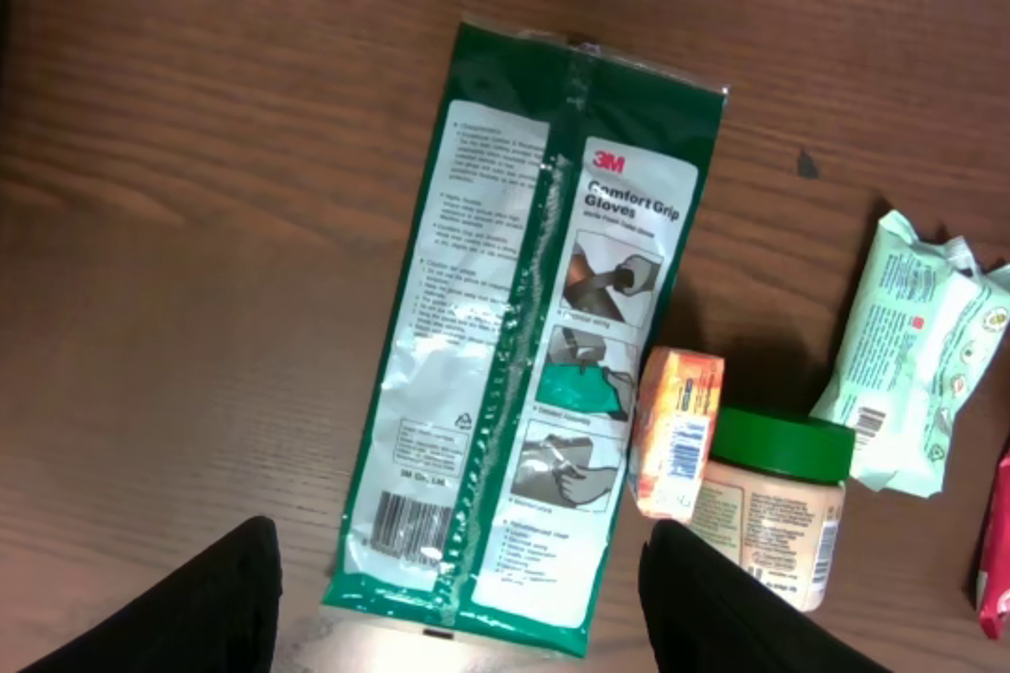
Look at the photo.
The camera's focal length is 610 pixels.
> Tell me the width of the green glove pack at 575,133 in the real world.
Just about 0.125 metres.
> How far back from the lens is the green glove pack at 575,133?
About 0.297 metres from the camera.
